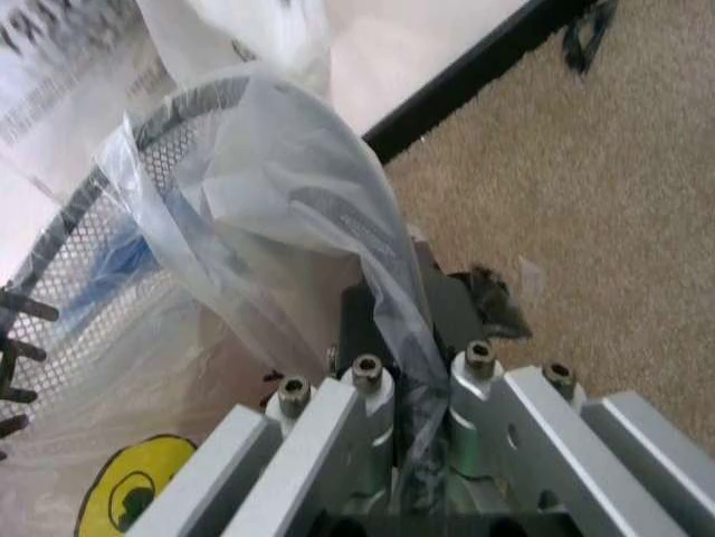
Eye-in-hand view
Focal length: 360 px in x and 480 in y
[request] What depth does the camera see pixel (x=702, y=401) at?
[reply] ~27.2 cm
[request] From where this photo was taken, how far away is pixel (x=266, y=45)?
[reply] ~24.4 cm
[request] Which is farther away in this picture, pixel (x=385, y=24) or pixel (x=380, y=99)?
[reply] pixel (x=380, y=99)
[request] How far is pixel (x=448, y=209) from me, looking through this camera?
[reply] ~42.8 cm
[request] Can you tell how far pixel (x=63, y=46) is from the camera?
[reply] ~24.9 cm
